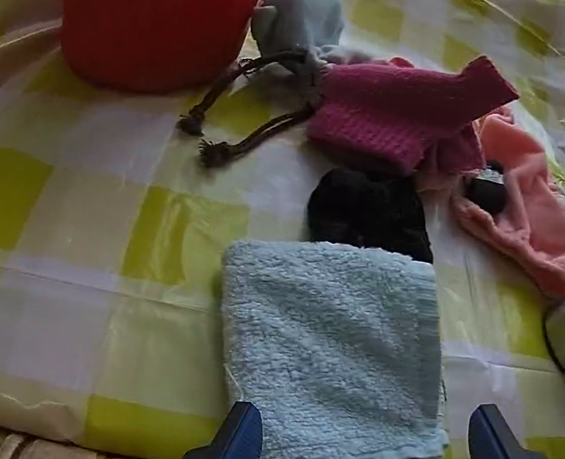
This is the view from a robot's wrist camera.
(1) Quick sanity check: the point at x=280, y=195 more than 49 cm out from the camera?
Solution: no
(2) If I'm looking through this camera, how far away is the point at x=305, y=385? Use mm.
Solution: Relative to the camera, the point at x=305, y=385 sits at a depth of 154 mm.
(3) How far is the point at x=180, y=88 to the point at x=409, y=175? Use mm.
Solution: In the real scene, the point at x=180, y=88 and the point at x=409, y=175 are separated by 158 mm, point to point.
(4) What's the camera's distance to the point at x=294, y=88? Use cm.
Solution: From the viewpoint of this photo, the point at x=294, y=88 is 30.3 cm away.
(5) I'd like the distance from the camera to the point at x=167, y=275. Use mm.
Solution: The depth of the point at x=167, y=275 is 188 mm.
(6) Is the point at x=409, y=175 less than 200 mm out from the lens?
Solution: no
